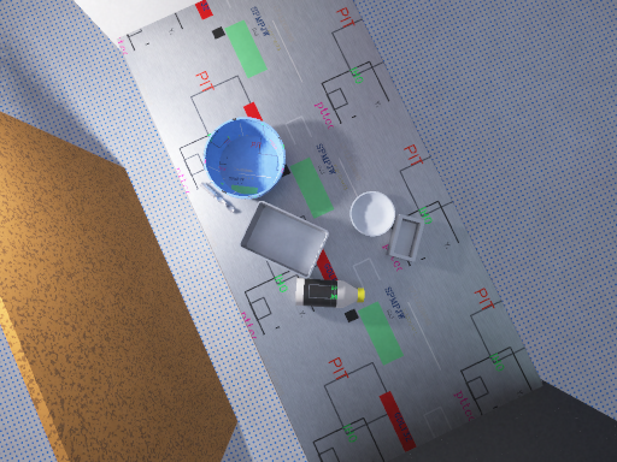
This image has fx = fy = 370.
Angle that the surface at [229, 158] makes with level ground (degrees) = 0
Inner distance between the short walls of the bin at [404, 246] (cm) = 7.5
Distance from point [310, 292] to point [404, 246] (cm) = 23.0
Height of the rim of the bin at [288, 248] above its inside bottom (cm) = 7.6
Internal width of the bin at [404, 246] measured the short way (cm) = 4.0
